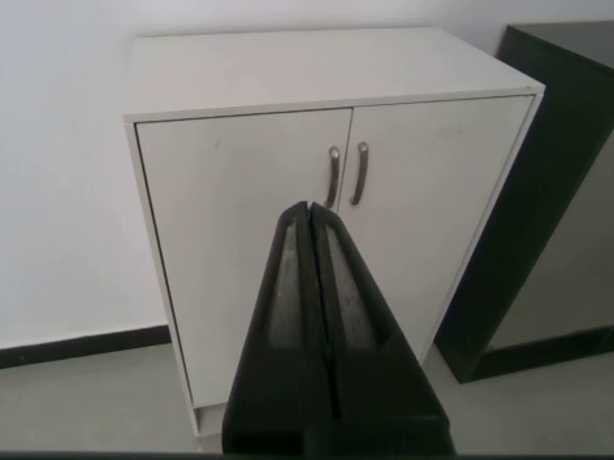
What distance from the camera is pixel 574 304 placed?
1.148m

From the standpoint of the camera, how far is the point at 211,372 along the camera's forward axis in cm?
87.5

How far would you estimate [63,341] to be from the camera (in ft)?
3.498

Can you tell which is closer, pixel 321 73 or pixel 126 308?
pixel 321 73

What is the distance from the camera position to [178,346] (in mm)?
766

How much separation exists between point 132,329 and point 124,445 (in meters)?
0.296

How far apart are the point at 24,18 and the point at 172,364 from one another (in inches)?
34.16

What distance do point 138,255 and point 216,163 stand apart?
0.528 m

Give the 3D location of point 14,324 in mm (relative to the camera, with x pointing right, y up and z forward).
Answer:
(-730, -236, 996)

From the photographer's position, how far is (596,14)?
946 millimetres

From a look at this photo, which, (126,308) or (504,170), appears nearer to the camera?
(504,170)

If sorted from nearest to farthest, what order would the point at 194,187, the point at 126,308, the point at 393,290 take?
1. the point at 194,187
2. the point at 393,290
3. the point at 126,308

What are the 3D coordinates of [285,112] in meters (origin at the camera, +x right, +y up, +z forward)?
(-0.028, 0.147, 0.530)

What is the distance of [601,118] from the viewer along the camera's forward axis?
79.0 centimetres

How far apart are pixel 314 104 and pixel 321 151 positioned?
7.2 cm

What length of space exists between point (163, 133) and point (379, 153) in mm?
308

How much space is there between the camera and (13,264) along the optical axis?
0.883 m

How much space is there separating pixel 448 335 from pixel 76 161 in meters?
1.120

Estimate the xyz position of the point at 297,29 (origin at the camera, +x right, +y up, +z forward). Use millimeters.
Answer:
(-19, 364, 768)

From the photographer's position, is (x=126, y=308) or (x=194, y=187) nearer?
(x=194, y=187)

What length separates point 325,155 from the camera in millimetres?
594

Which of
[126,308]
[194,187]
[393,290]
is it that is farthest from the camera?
[126,308]

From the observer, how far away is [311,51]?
26.92 inches
